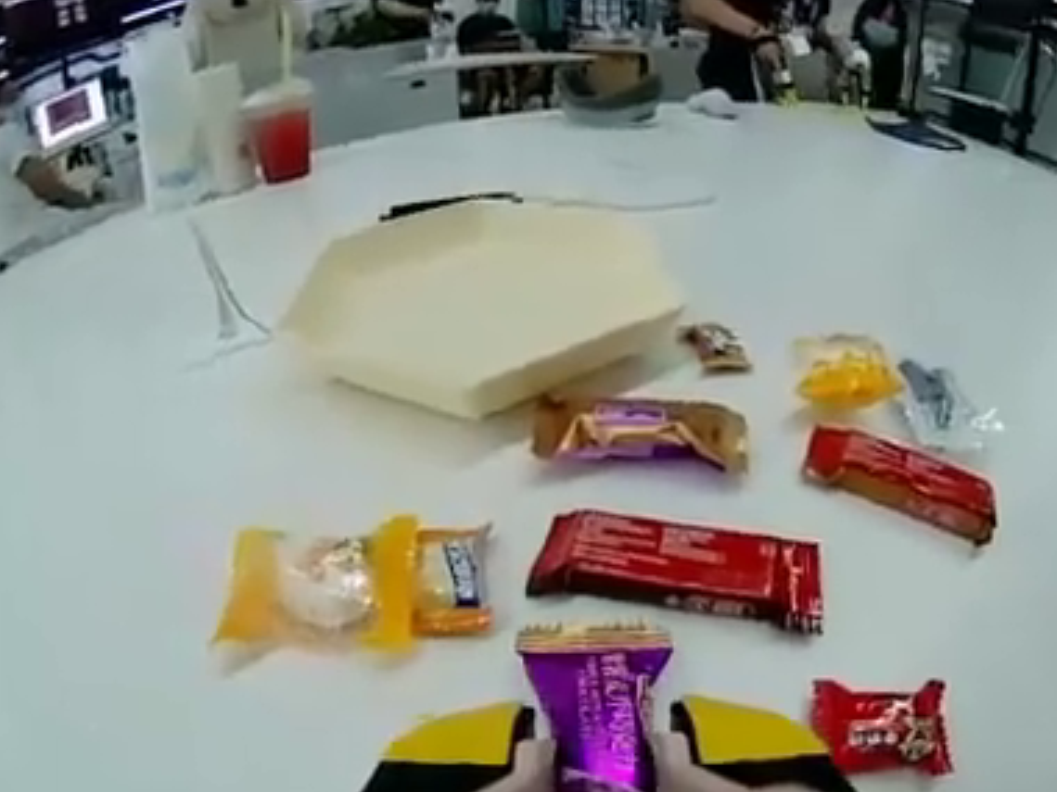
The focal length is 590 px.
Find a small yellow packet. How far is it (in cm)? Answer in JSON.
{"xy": [849, 373], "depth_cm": 24.5}
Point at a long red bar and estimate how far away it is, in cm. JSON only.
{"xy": [674, 565], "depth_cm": 17.9}
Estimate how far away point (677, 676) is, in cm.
16.1
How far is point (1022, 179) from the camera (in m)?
0.889
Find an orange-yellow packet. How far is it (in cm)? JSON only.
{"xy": [354, 582], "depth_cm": 16.7}
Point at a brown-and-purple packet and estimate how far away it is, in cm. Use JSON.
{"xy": [641, 432], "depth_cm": 22.1}
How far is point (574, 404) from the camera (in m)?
0.244
